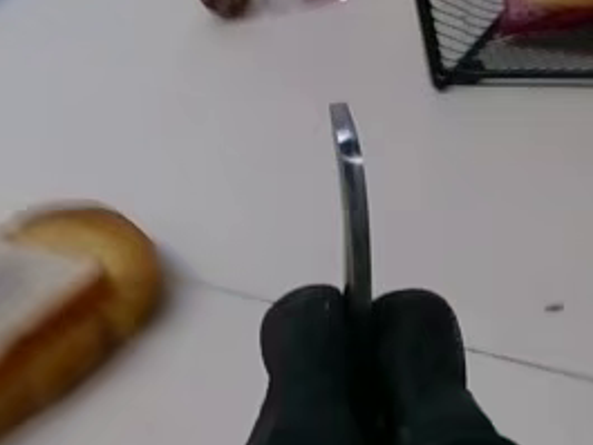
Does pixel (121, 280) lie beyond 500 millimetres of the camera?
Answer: No.
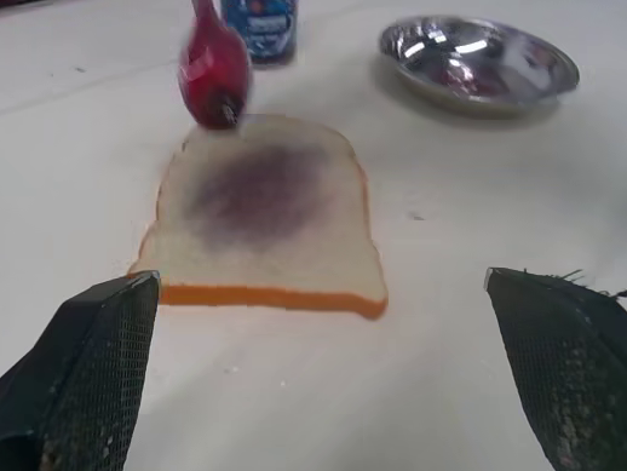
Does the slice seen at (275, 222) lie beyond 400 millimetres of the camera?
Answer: No.
